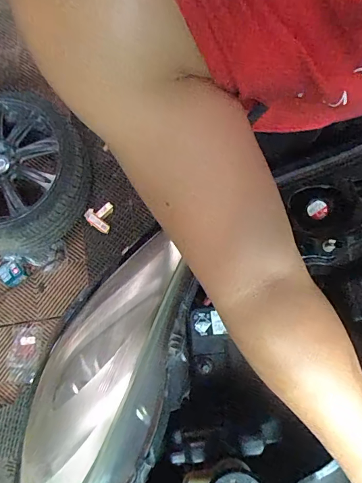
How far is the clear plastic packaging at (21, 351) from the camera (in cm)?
138.8
